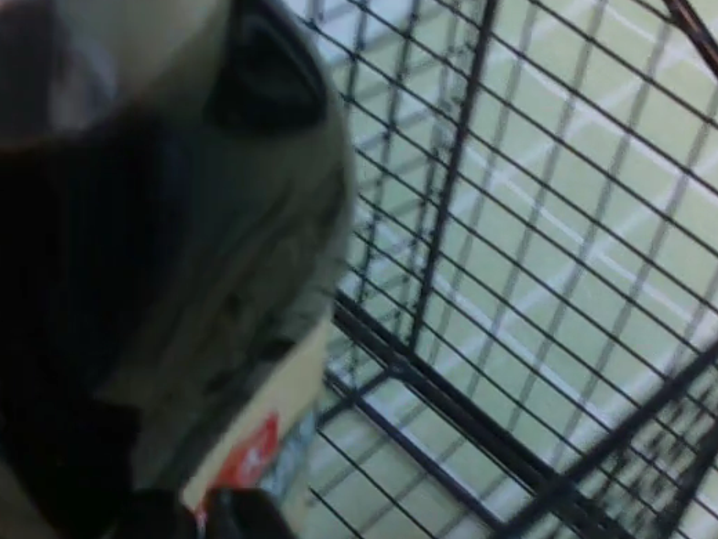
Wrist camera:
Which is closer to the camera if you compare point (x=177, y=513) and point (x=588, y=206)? Point (x=177, y=513) is closest.
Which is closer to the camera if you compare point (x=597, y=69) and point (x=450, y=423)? Point (x=450, y=423) is closest.
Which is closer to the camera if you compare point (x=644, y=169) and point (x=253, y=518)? Point (x=253, y=518) is closest.
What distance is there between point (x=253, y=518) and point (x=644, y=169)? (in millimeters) Around 355 mm, point to point.
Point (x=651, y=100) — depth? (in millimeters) The depth is 463 mm.
